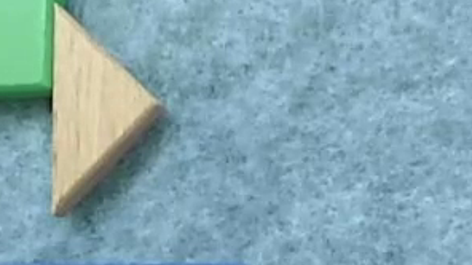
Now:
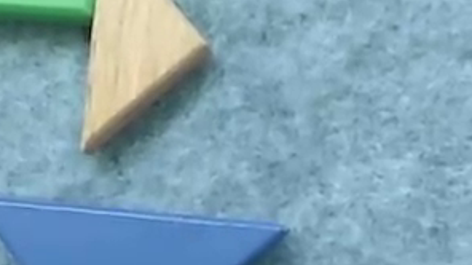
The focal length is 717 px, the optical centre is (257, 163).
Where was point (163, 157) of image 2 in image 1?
[131, 211]
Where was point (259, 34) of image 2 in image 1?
[207, 88]
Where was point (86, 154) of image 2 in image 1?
[59, 216]
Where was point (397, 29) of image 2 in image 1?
[335, 70]
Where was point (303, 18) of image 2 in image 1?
[247, 68]
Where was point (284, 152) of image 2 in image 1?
[242, 195]
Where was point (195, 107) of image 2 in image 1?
[156, 162]
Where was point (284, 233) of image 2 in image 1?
out of view
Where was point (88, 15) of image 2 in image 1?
[48, 87]
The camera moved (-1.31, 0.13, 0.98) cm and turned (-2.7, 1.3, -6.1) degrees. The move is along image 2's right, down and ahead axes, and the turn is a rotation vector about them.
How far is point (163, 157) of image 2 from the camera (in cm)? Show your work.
Same point in image 1: (131, 211)
Lens distortion: small
Without the rotation = (131, 211) rotated by (2.7, -1.3, 6.1) degrees = (112, 163)
Parallax in x = 112 - 163 = -51 px
Pixels from centre = 112 - 257 = -145 px
Depth = (focal length · move right - pixels from centre · move ahead) / parallax = (717 · (-1.31) - (-145) · 0.98) / (-51) = (-939.27 - (-142.1)) / (-51) = -797.17 / (-51) = 15.6 cm
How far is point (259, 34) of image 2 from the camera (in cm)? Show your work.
Same point in image 1: (207, 88)
Lens distortion: small
Without the rotation = (207, 88) rotated by (2.7, -1.3, 6.1) degrees = (200, 48)
Parallax in x = 200 - 259 = -59 px
Pixels from centre = 200 - 257 = -57 px
Depth = (focal length · move right - pixels from centre · move ahead) / parallax = (717 · (-1.31) - (-57) · 0.98) / (-59) = (-939.27 - (-55.86)) / (-59) = -883.41 / (-59) = 15.0 cm
